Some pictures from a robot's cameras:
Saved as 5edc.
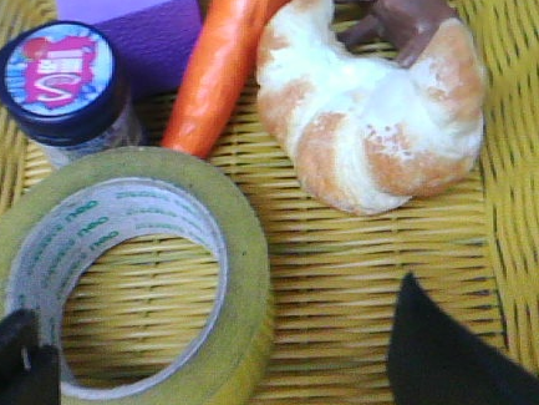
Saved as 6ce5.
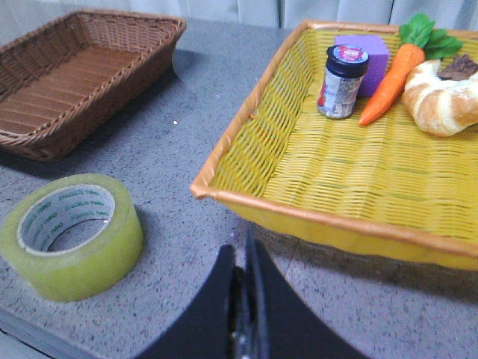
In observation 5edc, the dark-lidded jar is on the left.
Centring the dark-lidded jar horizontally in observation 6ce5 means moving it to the left.
